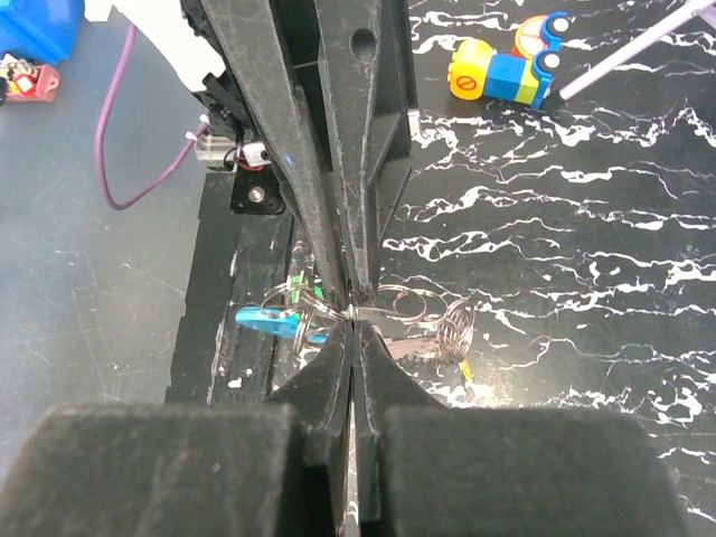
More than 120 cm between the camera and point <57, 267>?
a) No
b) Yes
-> a
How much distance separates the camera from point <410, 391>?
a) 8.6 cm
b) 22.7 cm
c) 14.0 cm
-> a
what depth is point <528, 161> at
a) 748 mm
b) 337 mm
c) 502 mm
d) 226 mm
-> c
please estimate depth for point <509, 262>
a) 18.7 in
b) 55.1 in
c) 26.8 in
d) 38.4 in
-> a
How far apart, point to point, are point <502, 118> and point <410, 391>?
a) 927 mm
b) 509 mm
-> b
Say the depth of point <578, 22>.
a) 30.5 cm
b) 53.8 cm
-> b
